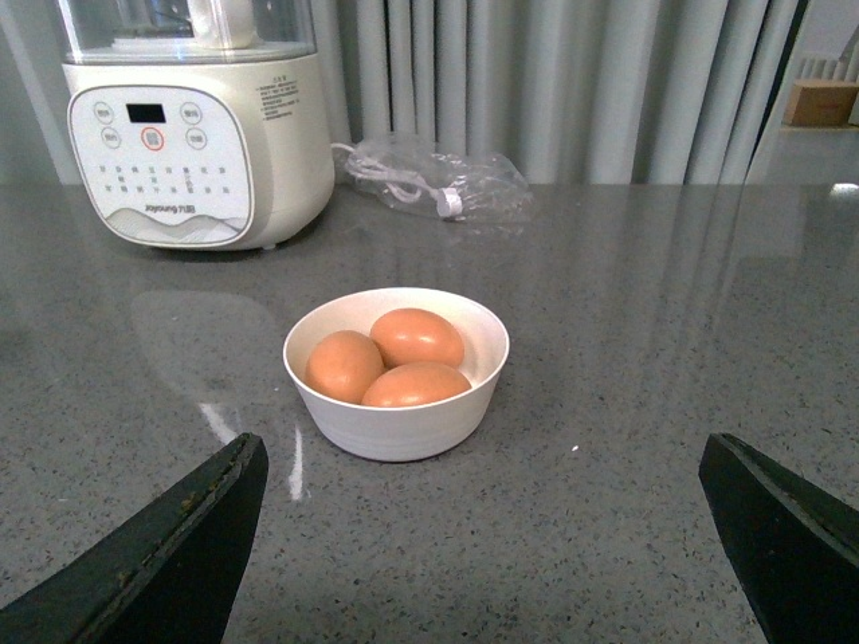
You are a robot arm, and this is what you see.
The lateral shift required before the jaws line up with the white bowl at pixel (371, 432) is four centimetres left.
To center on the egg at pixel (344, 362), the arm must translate left.
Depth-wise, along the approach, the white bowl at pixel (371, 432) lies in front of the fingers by twelve centimetres.
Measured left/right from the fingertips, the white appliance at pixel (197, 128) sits nineteen centimetres left.
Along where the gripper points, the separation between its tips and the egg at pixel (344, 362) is fifteen centimetres.
